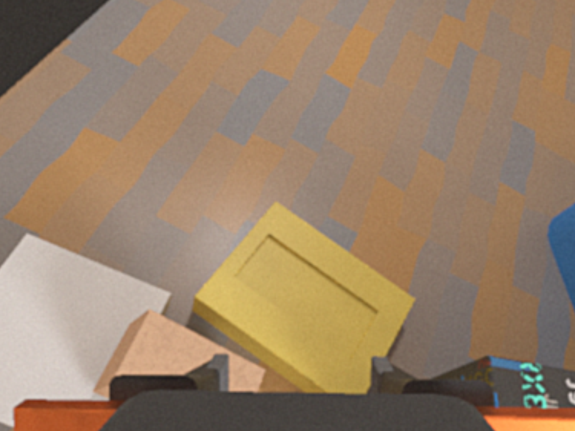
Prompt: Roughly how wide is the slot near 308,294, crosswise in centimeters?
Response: 4.1

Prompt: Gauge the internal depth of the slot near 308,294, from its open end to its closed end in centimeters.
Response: 0.3

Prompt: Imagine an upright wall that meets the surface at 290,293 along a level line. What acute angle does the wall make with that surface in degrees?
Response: 90

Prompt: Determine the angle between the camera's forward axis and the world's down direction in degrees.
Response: 34

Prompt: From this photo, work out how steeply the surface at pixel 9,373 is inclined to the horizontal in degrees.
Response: 0

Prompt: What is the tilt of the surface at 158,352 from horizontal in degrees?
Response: 18

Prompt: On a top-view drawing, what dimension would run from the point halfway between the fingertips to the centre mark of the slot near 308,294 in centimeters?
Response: 9.1

